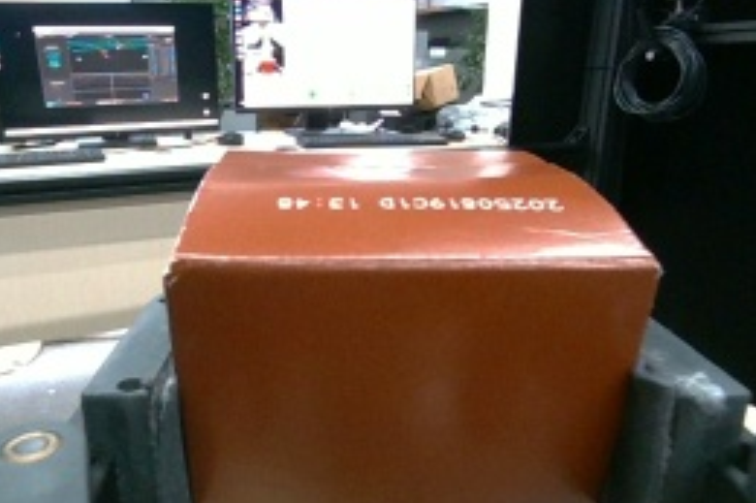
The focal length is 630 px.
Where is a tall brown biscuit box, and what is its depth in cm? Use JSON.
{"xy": [411, 289], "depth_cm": 6.6}
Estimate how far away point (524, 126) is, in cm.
139.9
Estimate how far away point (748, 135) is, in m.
1.18
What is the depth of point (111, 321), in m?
1.56
